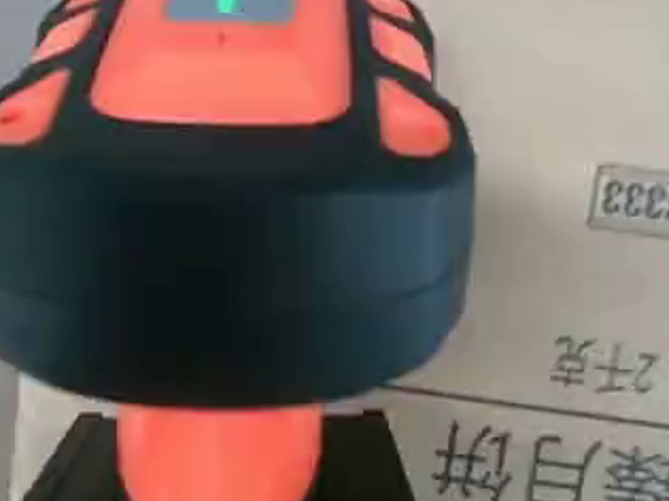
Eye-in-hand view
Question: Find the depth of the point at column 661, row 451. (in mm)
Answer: I'd estimate 197 mm.

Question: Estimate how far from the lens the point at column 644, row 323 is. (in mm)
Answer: Looks like 191 mm.

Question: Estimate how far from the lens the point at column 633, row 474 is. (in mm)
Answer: Its depth is about 198 mm.

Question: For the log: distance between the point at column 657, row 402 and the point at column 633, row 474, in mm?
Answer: Roughly 18 mm.

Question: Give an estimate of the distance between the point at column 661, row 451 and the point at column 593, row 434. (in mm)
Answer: About 16 mm.

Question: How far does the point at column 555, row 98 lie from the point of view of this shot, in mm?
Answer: I'd say 182 mm.

